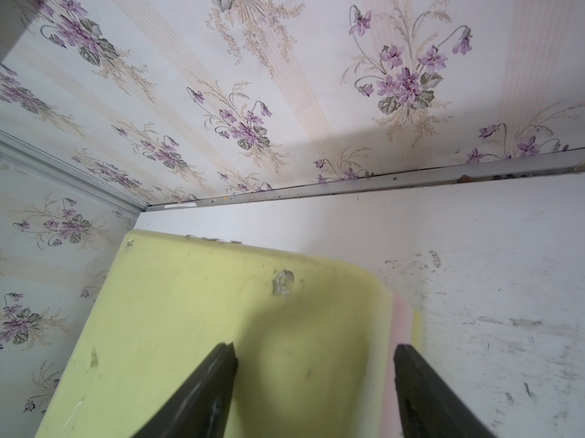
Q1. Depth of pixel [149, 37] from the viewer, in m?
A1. Approx. 0.288 m.

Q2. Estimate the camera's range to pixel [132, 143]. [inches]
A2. Approx. 19.1 in.

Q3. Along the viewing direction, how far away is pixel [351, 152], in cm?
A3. Approx. 36.5 cm.

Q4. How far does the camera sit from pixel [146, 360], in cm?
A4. Approx. 13.3 cm.

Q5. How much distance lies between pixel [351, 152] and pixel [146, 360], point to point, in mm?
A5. Approx. 328 mm.

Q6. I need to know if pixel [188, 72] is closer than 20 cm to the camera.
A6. No.

